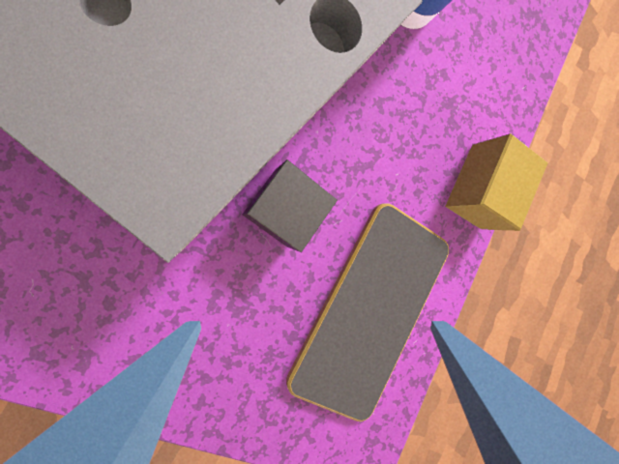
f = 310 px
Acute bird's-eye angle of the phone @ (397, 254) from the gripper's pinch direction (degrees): 60
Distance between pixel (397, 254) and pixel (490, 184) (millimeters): 79
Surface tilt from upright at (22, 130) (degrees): 90
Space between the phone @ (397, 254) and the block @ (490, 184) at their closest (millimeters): 24
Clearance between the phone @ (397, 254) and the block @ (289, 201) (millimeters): 38
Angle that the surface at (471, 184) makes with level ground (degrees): 90
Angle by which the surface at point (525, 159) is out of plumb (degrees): 90
